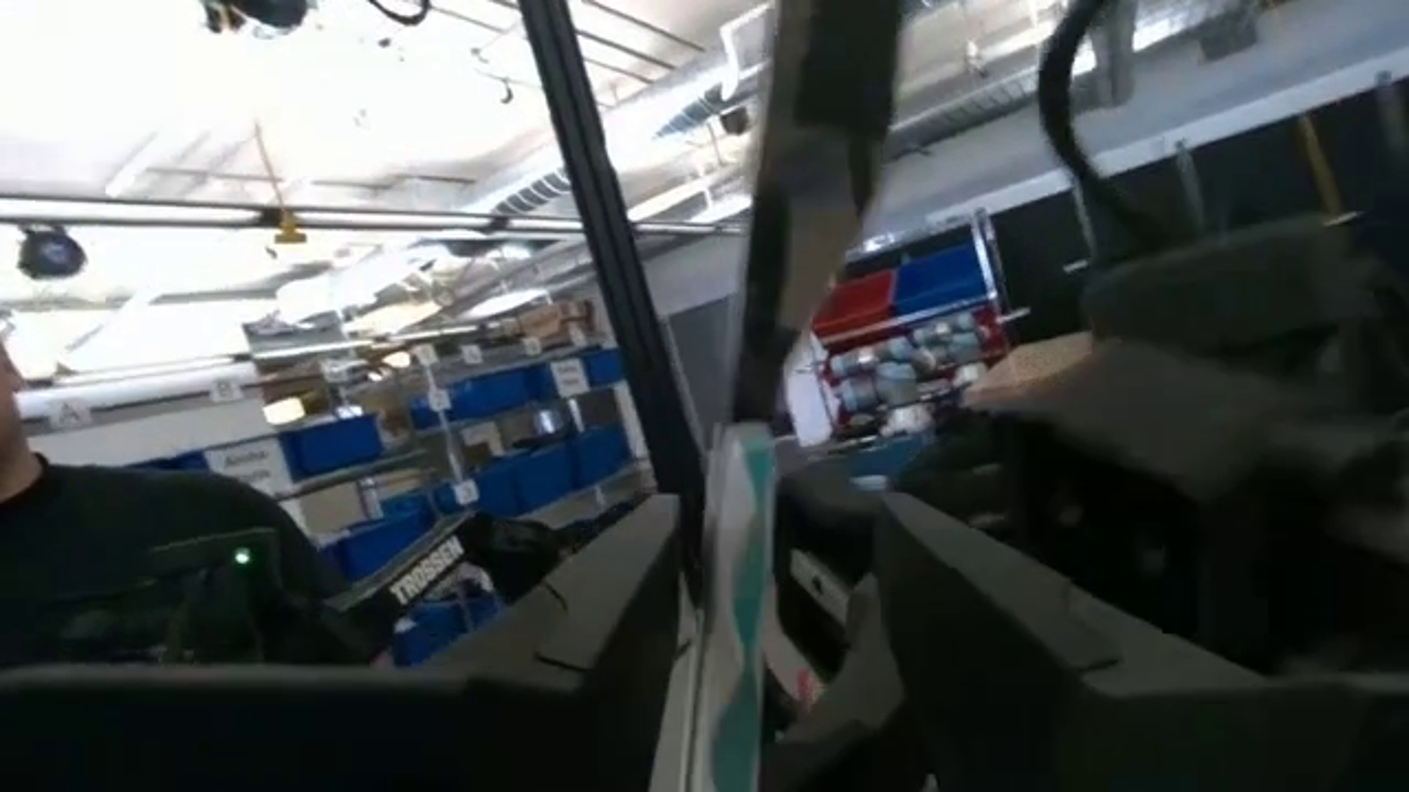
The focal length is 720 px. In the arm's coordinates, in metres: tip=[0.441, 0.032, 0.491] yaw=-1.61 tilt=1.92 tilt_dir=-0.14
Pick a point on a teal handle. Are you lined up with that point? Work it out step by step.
Teal handle: at (738, 548)
Where the gripper would land if it went straight down: (776, 521)
Error right in the picture: about -0.007 m
Error up in the picture: about 0.001 m
Picture right, in the arm's axes = (cos(yaw), sin(yaw)) = (cos(-1.61), sin(-1.61)) = (-0.039, -0.999)
Picture up, in the arm's axes = (-sin(yaw), cos(yaw)) = (0.999, -0.039)
Move = error right * picture right + error up * picture up = -0.007 * (-0.039, -0.999) + 0.001 * (0.999, -0.039) = (0.001, 0.007) m
Target = tip + move = (0.441, 0.032) + (0.001, 0.007) = (0.442, 0.039) m
Length of the move = sqrt(0.001^2 + 0.007^2) = 0.007 m
Lined up (within 0.02 m)? 0.007 < 0.02, so yes
